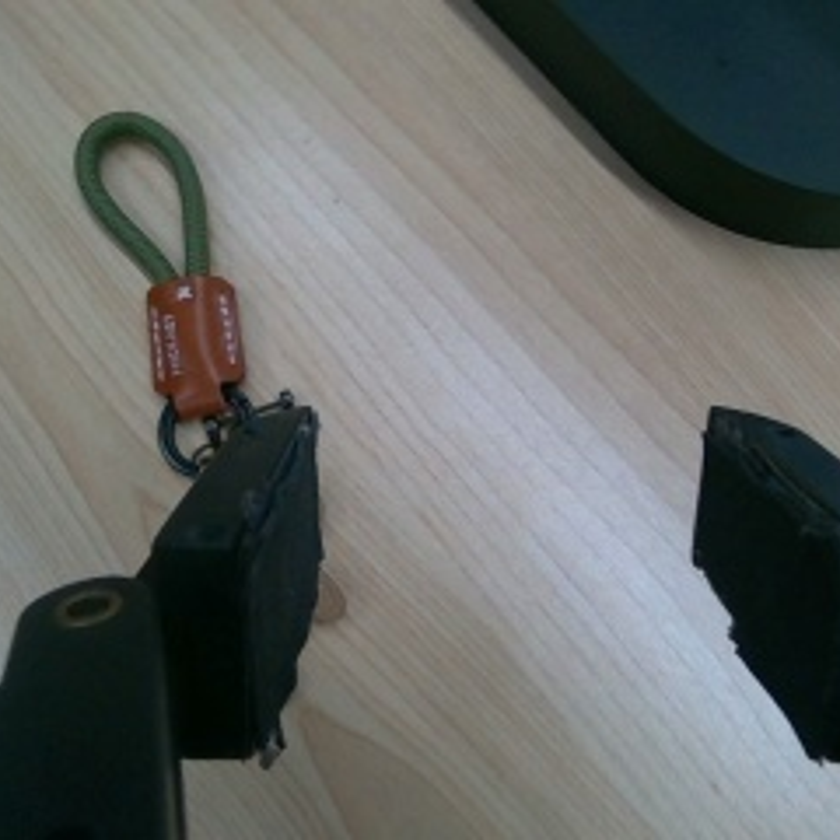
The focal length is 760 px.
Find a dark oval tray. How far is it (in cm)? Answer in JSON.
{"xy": [817, 117], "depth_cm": 24.6}
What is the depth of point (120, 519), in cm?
20.9
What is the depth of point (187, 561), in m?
0.069
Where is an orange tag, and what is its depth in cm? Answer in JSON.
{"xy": [190, 302], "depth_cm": 21.2}
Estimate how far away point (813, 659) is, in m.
0.074
